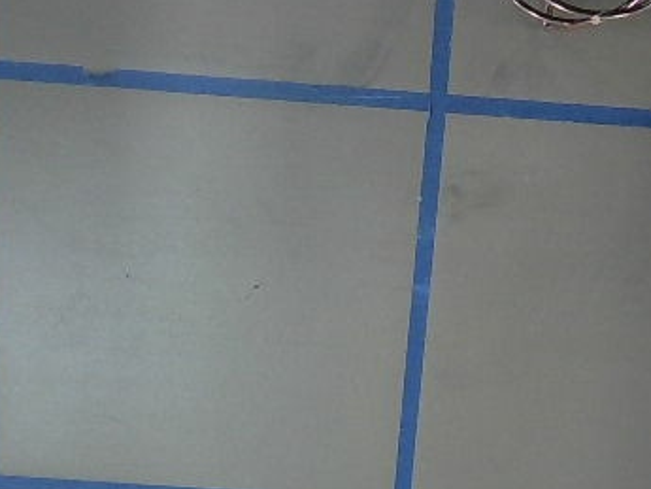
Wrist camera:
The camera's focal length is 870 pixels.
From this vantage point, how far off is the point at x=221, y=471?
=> The point at x=221, y=471 sits about 0.522 m away.
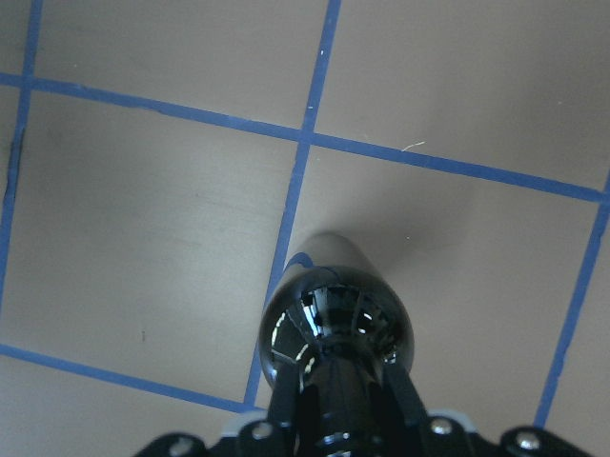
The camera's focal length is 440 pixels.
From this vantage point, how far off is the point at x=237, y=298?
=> The point at x=237, y=298 sits about 0.374 m away.
